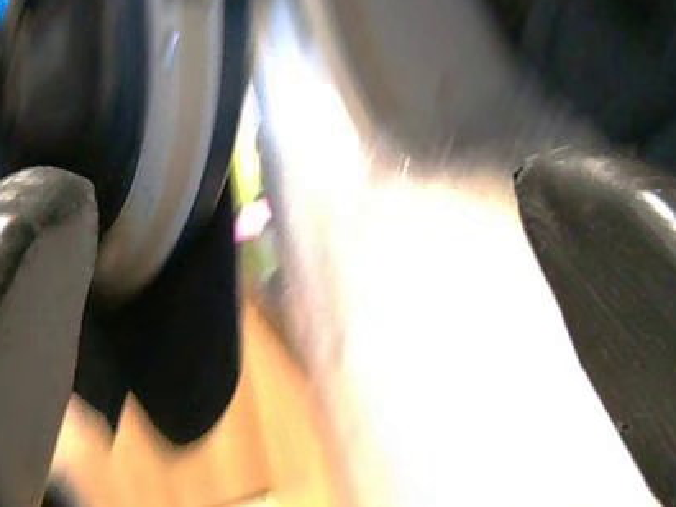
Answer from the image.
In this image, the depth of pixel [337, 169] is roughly 28.1 centimeters.
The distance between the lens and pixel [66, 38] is 30.6 centimeters.
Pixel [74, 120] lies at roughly 32.6 centimeters from the camera.
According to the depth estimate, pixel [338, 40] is 26.8 centimeters from the camera.
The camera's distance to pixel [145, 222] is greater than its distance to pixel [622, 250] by 28.9 centimeters.
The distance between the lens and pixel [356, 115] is 26.8 centimeters.
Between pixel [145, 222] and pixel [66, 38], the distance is 10.9 centimeters.
